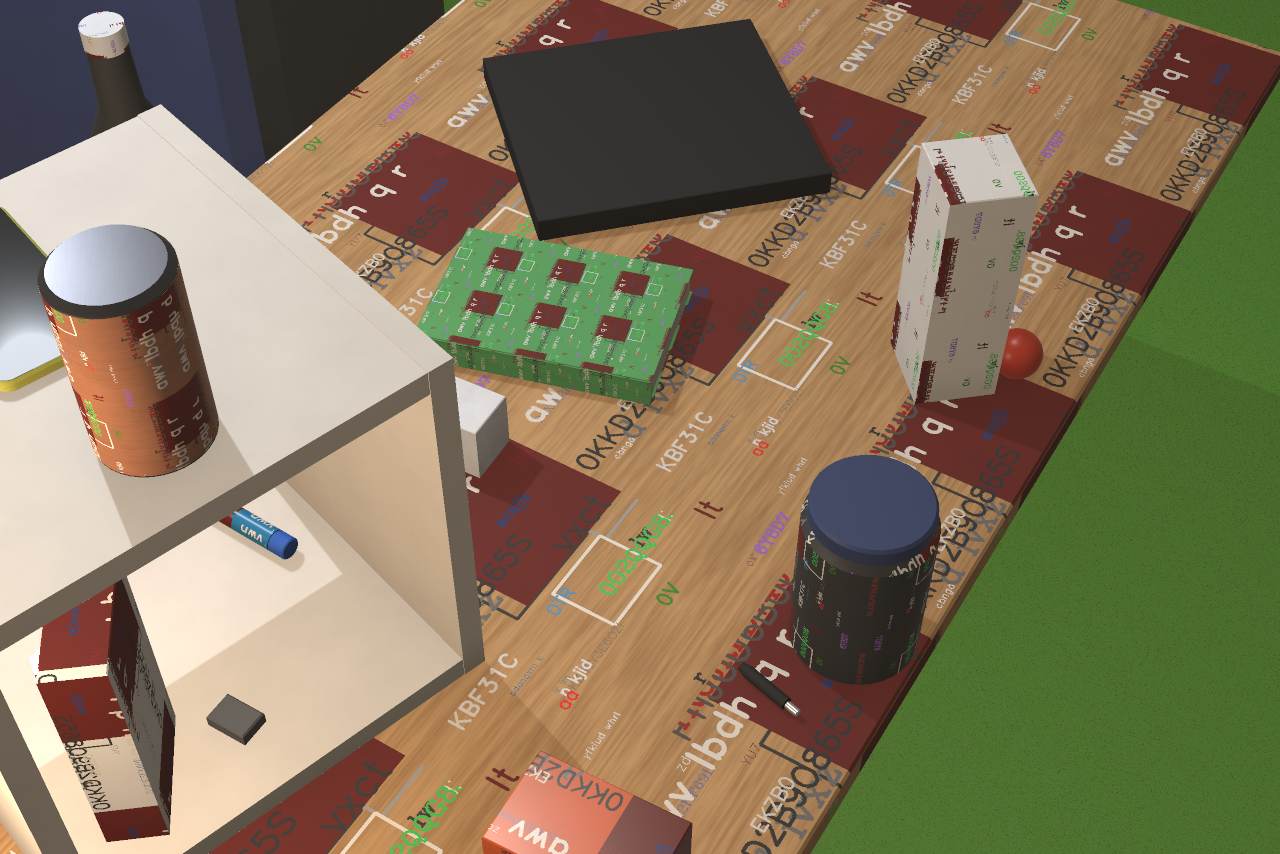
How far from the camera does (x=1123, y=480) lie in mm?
2487

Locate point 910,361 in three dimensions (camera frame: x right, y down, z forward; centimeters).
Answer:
(20.9, -5.1, 133.0)

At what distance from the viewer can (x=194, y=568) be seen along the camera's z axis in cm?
120.0

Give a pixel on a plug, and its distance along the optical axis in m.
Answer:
(768, 688), 1.145 m

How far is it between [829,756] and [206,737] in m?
0.402

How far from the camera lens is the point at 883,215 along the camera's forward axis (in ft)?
4.872

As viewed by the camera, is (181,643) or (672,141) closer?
(181,643)

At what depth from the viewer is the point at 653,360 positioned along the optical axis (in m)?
1.328

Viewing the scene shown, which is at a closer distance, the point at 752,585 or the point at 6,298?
the point at 6,298

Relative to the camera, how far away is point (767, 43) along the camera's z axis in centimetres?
165.5

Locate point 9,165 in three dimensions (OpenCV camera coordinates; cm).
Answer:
(-94.5, -39.2, 258.4)

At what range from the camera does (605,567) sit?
4.016ft

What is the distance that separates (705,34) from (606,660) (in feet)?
2.306

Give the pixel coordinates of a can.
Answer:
[130,348]

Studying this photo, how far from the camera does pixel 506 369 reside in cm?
134.6

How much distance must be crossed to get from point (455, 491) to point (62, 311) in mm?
289

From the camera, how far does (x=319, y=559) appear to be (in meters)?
1.206

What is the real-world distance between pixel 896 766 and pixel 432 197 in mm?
1042

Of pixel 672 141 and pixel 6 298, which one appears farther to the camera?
pixel 672 141
